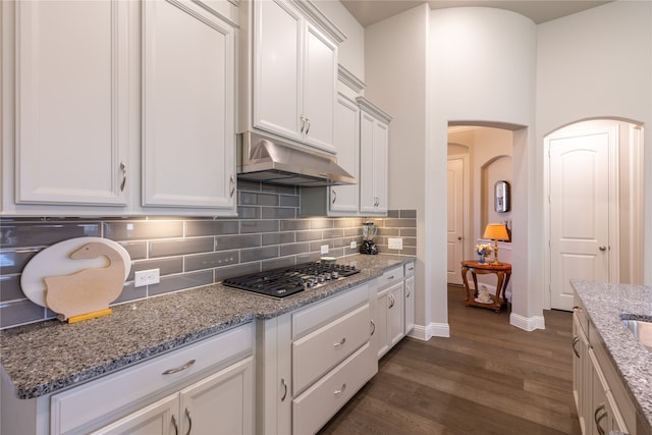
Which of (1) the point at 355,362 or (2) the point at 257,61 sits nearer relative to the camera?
(2) the point at 257,61

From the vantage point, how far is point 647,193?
10.4ft

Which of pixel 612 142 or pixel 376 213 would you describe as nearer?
pixel 376 213

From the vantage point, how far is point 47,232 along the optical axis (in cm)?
121

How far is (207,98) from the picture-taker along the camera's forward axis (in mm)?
1479

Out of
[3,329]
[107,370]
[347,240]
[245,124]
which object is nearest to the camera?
[107,370]

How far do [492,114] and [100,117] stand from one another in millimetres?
3693

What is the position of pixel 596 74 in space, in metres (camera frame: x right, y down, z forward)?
(3.12, -1.65, 3.37)

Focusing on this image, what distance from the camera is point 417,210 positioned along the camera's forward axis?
3.29 metres

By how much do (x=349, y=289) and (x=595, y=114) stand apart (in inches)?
144

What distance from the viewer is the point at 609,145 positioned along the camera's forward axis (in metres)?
3.91

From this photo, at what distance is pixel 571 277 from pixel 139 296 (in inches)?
205

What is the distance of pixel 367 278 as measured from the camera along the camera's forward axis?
2127 millimetres

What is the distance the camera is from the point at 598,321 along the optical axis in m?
1.30

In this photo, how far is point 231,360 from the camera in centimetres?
128

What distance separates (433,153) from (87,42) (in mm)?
3101

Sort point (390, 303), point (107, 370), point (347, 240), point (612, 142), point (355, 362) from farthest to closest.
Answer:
point (612, 142), point (347, 240), point (390, 303), point (355, 362), point (107, 370)

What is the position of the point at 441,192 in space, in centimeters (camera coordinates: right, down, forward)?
(132, -29, 334)

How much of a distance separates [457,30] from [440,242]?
2.45 m

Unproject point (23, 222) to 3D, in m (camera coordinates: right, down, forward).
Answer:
(-1.19, 0.02, 1.15)

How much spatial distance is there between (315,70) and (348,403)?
2.42 m

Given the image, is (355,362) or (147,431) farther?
(355,362)

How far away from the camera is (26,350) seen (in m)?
0.95
